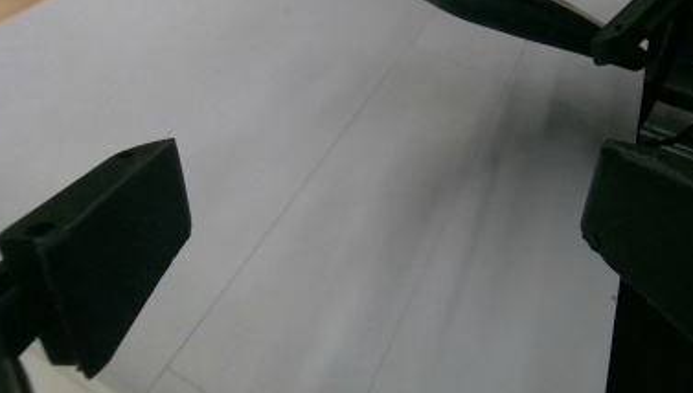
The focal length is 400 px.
How far does the camera sit from point 113,19?
A: 35 cm
B: 22 cm

A

I want to know how far point 473,202 is from point 272,173.
A: 13 cm
B: 20 cm

A

depth of point 272,173
A: 103 cm
B: 27 cm
C: 14 cm
D: 52 cm

B

